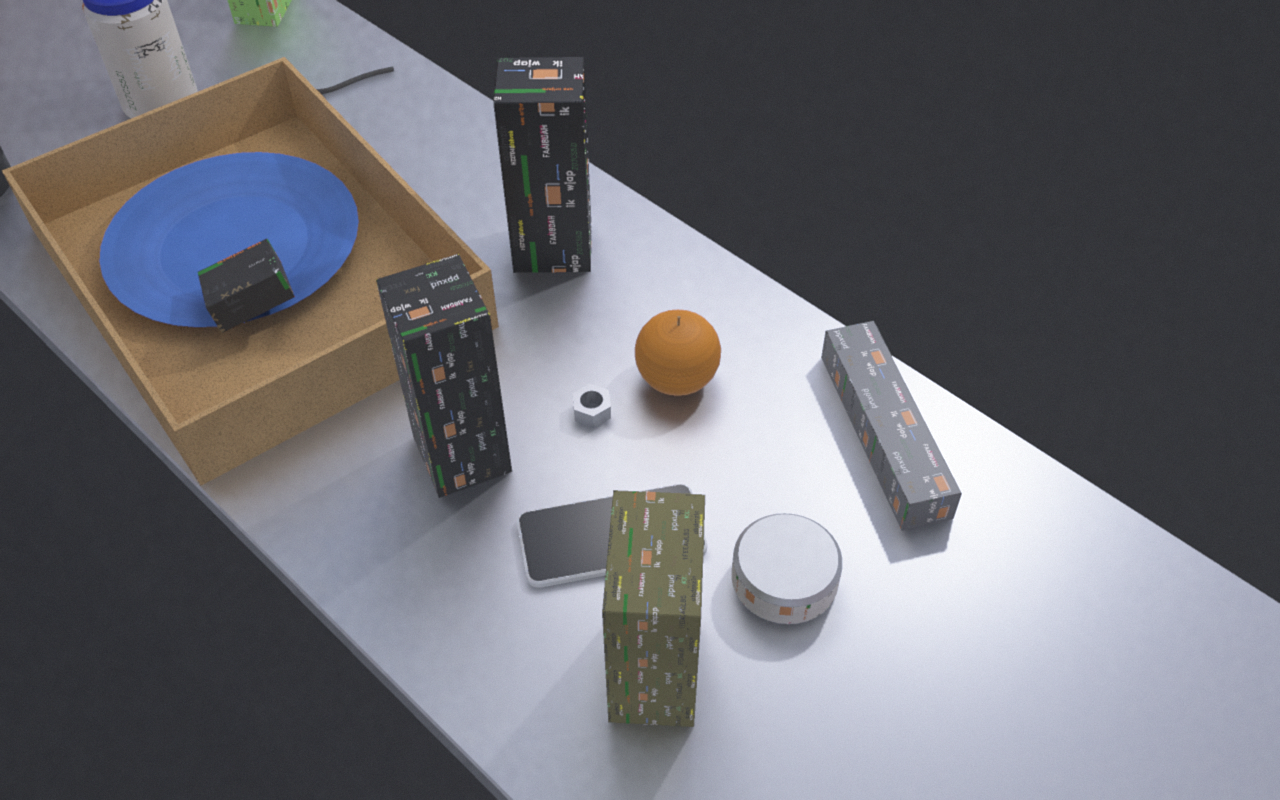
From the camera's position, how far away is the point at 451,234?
1137 mm

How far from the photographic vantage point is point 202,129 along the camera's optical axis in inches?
51.14

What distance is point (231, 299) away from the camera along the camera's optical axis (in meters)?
1.10

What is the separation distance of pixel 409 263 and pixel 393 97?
0.889ft

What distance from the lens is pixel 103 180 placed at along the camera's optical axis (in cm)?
126.5

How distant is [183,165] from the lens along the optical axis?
1.31m

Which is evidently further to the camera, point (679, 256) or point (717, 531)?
point (679, 256)

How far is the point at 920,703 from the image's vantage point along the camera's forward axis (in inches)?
36.33

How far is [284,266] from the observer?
1209 millimetres

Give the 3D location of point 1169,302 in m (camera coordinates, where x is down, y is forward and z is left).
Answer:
(-0.194, 2.477, -1.053)

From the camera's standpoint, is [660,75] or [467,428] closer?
[467,428]

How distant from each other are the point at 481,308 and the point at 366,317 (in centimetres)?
29.5

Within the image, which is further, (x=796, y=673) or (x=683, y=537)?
(x=796, y=673)

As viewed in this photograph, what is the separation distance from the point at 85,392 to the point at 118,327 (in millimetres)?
1305

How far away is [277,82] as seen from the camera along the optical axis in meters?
1.32

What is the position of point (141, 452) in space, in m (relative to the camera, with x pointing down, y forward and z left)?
(0.095, 2.253, 0.902)

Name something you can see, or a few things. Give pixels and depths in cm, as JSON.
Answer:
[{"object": "nut", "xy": [594, 414], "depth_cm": 107.7}]

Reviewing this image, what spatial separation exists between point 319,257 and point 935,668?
2.253 ft
